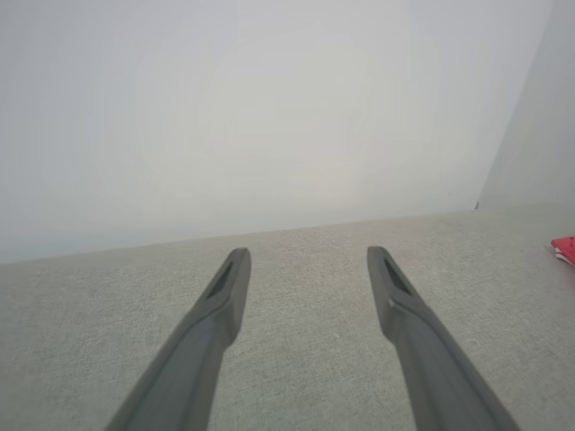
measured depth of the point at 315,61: 43.0 centimeters.
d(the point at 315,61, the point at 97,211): 40.2 centimeters.
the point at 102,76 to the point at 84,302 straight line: 28.2 centimeters.
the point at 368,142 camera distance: 52.0 centimeters.
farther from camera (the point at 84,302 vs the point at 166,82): The point at 166,82.
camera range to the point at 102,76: 38.1 centimeters.
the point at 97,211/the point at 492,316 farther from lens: The point at 97,211.
